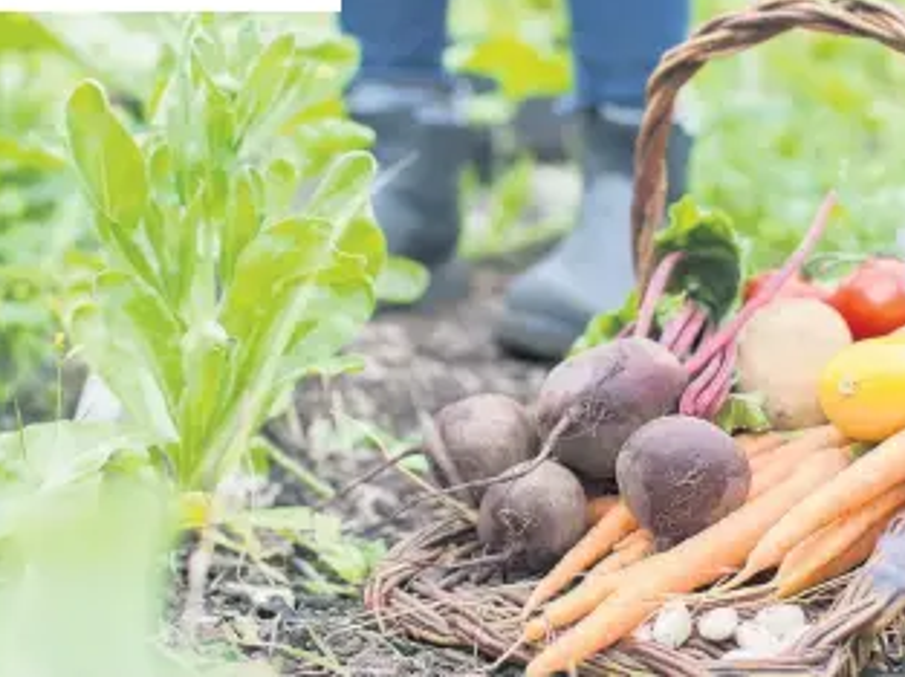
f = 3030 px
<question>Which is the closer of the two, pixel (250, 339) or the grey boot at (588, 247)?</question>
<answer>That's pixel (250, 339).</answer>
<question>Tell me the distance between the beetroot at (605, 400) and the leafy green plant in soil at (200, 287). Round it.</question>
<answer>1 foot or so.</answer>
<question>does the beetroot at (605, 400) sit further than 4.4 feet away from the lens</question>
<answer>yes</answer>
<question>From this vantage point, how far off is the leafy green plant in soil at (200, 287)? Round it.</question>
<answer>7 feet from the camera.</answer>
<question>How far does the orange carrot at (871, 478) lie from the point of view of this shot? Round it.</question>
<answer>6 feet or so.</answer>
